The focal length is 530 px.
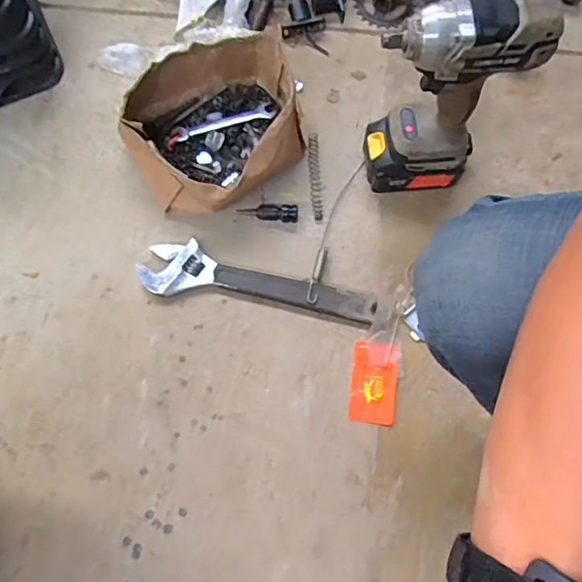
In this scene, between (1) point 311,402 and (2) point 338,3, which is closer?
(1) point 311,402

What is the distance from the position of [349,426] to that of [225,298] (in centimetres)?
20.2

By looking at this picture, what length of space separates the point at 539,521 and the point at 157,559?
0.437m

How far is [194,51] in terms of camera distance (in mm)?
624

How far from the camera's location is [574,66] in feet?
2.378

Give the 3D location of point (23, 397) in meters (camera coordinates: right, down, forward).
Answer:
(-0.298, 0.119, 0.586)

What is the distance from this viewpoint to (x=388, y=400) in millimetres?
588

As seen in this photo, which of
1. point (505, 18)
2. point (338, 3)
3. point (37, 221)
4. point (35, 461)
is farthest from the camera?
point (338, 3)

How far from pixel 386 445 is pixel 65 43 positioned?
2.226 ft

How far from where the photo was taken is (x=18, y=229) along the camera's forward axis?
0.637 metres

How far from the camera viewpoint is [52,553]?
533 mm

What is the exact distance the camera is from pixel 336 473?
0.567 metres

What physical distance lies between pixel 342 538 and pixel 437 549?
10.0cm

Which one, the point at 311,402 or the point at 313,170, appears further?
the point at 313,170

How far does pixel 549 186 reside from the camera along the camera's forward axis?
0.671 metres

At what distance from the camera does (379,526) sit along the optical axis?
1.815 feet

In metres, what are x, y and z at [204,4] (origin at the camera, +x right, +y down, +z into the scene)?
(-0.118, -0.392, 0.719)

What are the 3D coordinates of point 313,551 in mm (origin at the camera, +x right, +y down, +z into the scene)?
(24, 270, 546)

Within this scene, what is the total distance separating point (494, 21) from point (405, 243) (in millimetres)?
270

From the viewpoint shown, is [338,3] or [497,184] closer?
[497,184]

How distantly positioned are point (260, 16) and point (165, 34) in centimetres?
13.5

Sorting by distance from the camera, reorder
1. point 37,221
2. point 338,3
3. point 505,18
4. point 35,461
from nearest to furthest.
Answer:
point 505,18 → point 35,461 → point 37,221 → point 338,3

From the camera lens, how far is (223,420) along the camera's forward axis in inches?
22.79
